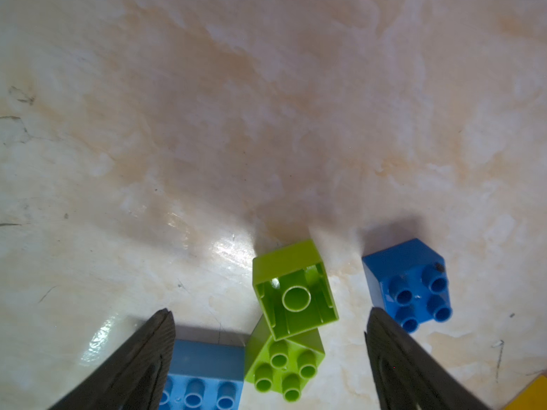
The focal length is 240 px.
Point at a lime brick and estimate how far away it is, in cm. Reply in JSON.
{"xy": [295, 292], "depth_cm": 11.1}
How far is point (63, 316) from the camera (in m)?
0.126
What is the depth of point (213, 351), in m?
0.133
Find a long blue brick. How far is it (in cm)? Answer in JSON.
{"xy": [204, 379], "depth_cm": 11.9}
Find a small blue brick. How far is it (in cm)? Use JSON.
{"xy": [408, 284], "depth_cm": 11.1}
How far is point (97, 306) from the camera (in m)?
0.126
